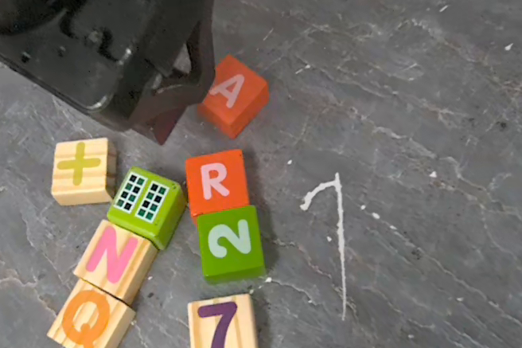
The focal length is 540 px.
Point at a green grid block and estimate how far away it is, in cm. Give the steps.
Location: (145, 201)
Endpoints: (119, 191), (180, 222)
Apparent size = √((180 − 119)² + (222 − 191)²) = 68 px
Real size ≈ 3.3 cm
Distance = focal length × real size ÷ apparent size = 540 × 3.3 ÷ 68 = 26.2 cm
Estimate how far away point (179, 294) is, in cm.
26.4
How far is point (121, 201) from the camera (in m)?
0.264
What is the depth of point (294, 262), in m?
0.260
